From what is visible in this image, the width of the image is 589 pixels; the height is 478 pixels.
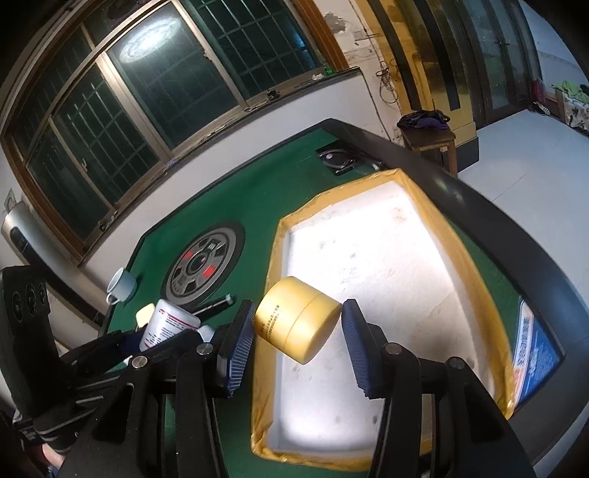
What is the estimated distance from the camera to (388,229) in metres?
0.258

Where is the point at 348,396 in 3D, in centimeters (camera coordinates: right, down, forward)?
(4.4, 12.5, 15.7)

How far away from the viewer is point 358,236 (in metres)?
0.274

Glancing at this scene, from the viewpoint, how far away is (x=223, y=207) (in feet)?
1.822

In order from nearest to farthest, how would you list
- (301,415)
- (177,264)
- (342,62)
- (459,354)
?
1. (459,354)
2. (301,415)
3. (177,264)
4. (342,62)

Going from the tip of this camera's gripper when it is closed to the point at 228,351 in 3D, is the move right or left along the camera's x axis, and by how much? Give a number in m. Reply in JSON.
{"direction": "left", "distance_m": 0.026}

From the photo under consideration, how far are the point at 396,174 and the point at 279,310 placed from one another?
24.4cm

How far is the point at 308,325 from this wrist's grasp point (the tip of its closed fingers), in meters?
0.032

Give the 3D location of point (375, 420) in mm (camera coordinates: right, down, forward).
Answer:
(63, 135, 132)

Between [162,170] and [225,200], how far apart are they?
1.066 metres

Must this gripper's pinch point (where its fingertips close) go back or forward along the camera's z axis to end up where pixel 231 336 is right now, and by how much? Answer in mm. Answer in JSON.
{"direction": "back", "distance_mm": 46}

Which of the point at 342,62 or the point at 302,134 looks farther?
the point at 342,62

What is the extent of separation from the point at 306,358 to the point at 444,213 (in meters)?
0.248

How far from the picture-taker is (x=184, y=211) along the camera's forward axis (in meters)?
0.712

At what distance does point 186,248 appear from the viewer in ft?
1.641

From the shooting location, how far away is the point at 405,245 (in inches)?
9.14

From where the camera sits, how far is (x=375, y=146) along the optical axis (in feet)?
1.373

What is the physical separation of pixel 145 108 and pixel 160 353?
167.8 cm

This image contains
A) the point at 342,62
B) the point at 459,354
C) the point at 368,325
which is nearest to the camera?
the point at 368,325

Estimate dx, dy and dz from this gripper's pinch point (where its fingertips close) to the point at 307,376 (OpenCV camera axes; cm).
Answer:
(1.0, 8.3, 5.8)

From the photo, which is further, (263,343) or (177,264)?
(177,264)

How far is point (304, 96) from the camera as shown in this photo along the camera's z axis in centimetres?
116.5

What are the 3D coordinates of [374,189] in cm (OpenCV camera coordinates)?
(10.5, -7.9, 28.2)

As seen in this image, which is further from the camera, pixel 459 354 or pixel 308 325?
pixel 459 354

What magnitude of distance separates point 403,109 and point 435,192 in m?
1.465

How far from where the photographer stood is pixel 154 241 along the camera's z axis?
2.238ft

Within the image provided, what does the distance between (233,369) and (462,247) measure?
0.598 ft
